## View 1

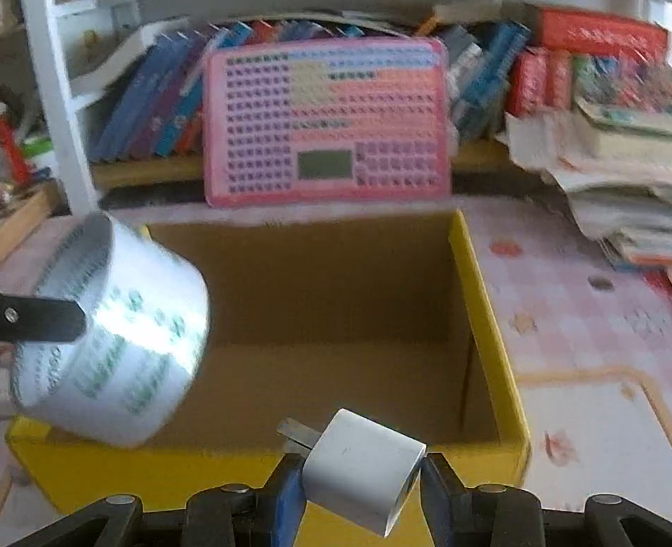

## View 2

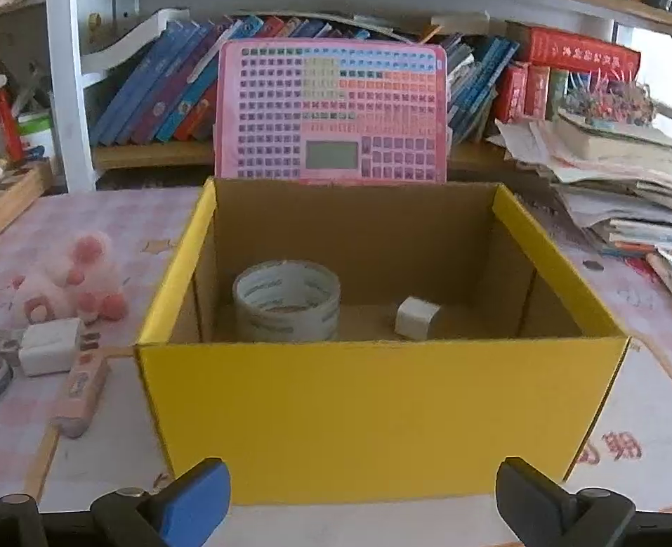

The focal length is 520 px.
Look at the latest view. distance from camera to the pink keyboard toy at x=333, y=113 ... 27.4 inches
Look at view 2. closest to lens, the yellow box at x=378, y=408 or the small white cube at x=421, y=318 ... the yellow box
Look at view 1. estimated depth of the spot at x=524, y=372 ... 15.3 inches
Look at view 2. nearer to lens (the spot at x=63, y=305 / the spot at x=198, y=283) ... the spot at x=198, y=283
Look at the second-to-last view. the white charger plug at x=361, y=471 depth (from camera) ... 4.8 inches
